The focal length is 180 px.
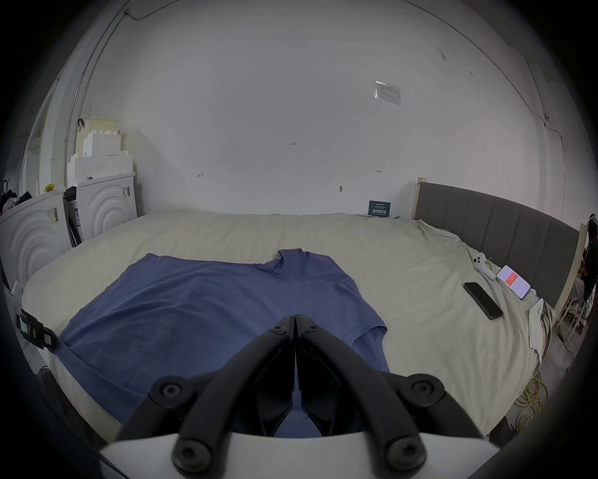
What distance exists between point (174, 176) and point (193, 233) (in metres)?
0.746

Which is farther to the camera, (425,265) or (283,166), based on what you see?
(283,166)

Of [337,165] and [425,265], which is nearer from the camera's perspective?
[425,265]

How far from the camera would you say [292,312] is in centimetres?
31.6

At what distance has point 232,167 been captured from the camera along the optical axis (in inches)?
41.98

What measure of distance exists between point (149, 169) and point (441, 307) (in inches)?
71.97

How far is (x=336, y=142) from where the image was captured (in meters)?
1.035

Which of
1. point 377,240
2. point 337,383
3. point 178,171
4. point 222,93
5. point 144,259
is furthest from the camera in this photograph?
point 178,171

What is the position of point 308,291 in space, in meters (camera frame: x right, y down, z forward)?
(0.020, 0.110, 0.374)

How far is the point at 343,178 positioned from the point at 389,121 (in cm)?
57.3

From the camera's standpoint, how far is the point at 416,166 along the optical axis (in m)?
1.088

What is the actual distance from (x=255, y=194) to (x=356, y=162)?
0.712 metres

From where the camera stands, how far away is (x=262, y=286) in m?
0.379

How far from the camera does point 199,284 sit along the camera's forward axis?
0.357 metres

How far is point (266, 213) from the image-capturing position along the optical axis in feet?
3.876

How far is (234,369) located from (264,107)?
1279mm

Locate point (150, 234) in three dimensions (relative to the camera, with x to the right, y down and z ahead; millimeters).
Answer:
(-673, -24, 621)

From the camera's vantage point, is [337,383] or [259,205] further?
[259,205]

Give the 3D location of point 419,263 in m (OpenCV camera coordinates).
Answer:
(0.404, 0.079, 0.505)

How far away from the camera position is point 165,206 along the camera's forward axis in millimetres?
1124

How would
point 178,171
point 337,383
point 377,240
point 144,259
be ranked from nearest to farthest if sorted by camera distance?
1. point 337,383
2. point 144,259
3. point 377,240
4. point 178,171

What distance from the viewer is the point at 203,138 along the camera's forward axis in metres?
0.977

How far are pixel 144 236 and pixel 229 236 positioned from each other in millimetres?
419
